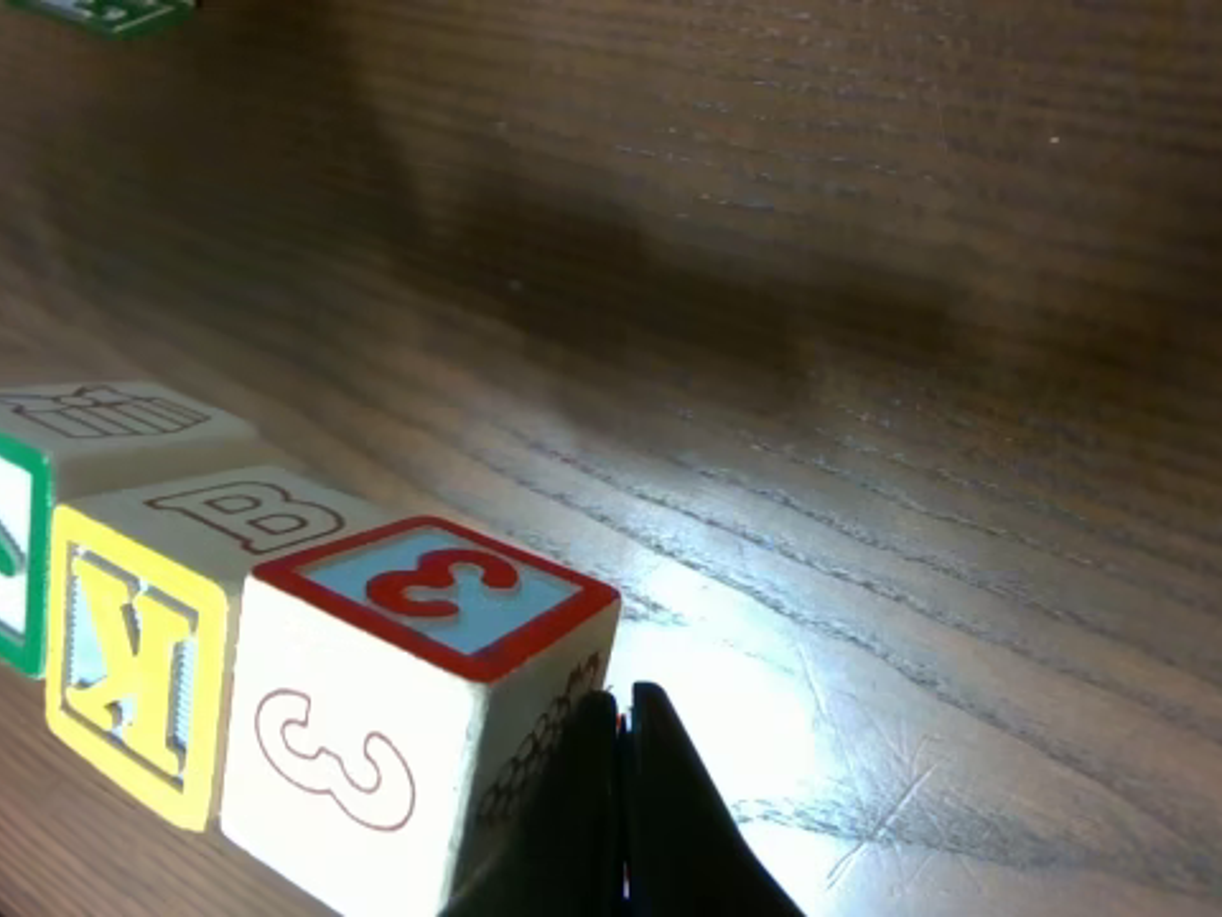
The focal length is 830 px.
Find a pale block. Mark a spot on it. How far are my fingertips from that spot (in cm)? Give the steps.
Where the fingertips would meet: at (601, 758), depth ≈ 9.5 cm
Pale block: at (161, 546), depth ≈ 9.5 cm
Forward = object depth − fingertip depth = 9.5 − 9.5 = 0.0 cm
Right of the fingertips ≈ -5.1 cm
Down from the fingertips ≈ -2.4 cm
Total distance = √(forward² + right² + down²) = √(0.0² + (-5.1)² + (-2.4)²) = 5.6 cm
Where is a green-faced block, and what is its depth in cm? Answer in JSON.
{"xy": [31, 447], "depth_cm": 10.5}
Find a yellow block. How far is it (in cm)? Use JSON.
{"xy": [148, 620], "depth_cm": 9.5}
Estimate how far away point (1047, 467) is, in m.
0.14
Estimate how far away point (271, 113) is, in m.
0.19
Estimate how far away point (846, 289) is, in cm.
14.6
